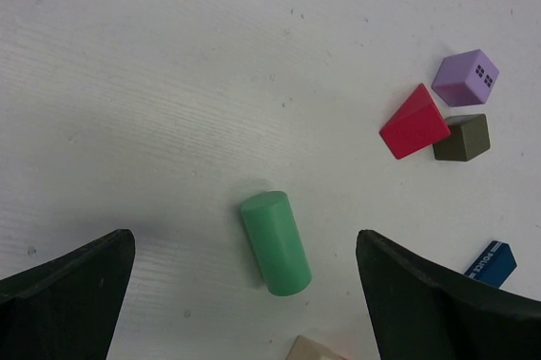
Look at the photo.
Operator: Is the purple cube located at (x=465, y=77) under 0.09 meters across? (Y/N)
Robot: Y
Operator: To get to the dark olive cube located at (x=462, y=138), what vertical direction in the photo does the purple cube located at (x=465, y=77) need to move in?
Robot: down
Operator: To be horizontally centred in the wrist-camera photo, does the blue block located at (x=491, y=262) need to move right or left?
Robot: left
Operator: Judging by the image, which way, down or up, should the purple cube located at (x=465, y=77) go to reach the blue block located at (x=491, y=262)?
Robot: down
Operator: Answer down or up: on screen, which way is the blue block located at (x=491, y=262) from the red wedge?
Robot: down
